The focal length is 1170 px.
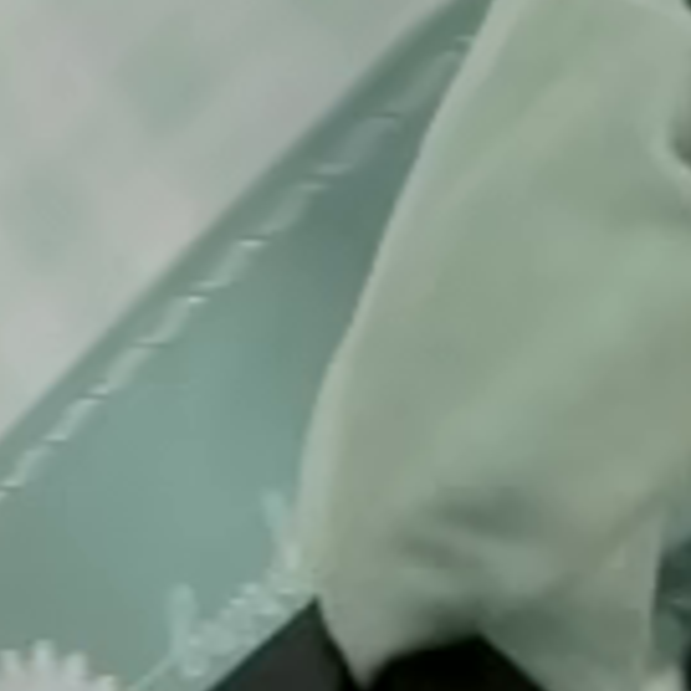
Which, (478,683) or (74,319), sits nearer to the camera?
(478,683)

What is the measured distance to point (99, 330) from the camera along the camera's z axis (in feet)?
1.754

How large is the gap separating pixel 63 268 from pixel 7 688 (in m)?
0.211

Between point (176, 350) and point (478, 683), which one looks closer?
point (478, 683)

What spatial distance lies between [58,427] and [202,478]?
3.08 inches

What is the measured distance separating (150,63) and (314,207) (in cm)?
9.9

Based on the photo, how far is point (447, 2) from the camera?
0.459 m

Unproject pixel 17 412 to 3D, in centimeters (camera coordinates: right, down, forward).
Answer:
(-15.5, 3.2, 55.7)

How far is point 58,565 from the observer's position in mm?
556

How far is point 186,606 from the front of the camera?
53.0 cm

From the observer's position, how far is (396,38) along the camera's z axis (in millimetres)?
468

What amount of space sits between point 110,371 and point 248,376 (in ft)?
0.232

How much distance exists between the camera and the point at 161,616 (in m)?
0.535

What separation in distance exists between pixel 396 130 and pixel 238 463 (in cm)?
15.8

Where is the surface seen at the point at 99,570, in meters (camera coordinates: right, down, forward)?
(-0.115, 0.105, 0.547)

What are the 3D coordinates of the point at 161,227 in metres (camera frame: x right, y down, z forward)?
(-0.081, -0.051, 0.517)

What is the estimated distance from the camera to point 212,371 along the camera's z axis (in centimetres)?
51.3

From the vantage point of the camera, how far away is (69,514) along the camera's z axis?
55.0 centimetres

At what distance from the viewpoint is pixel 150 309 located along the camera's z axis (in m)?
0.523

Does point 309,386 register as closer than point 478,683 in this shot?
No

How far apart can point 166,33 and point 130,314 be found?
123 mm
